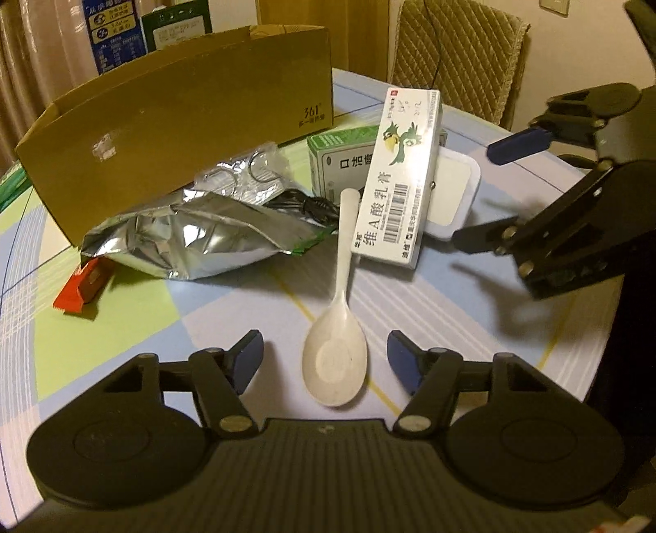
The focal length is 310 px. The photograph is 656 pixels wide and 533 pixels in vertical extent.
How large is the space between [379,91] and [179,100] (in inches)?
13.69

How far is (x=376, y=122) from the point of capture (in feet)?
1.200

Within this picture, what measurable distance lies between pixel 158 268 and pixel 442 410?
201 mm

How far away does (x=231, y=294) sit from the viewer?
0.653 feet

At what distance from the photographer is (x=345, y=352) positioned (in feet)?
0.556

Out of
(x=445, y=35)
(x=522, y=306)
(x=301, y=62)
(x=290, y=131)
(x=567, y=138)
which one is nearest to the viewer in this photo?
(x=567, y=138)

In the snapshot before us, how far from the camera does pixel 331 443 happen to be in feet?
0.183

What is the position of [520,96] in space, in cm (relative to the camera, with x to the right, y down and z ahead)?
(52.2, -44.9, 60.9)

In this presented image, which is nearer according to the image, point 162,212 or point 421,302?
point 162,212

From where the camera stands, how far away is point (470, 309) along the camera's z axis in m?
0.184

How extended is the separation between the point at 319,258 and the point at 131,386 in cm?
16.0

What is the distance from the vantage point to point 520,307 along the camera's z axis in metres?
0.180

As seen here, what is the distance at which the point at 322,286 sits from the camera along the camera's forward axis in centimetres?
20.3

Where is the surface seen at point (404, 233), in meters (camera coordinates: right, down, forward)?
(0.048, -0.018, 0.185)

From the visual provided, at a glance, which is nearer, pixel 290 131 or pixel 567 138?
pixel 567 138

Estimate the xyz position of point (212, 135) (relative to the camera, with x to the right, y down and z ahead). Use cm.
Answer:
(-11.1, -12.3, 26.4)

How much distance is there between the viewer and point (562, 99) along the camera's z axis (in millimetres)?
144

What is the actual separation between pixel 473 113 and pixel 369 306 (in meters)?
0.781

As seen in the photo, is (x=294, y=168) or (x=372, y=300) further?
(x=294, y=168)

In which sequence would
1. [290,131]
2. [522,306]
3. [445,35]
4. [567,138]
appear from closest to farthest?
1. [567,138]
2. [522,306]
3. [290,131]
4. [445,35]

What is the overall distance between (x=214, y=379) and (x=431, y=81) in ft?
3.135

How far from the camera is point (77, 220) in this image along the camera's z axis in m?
0.216

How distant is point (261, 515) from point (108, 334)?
0.671 feet
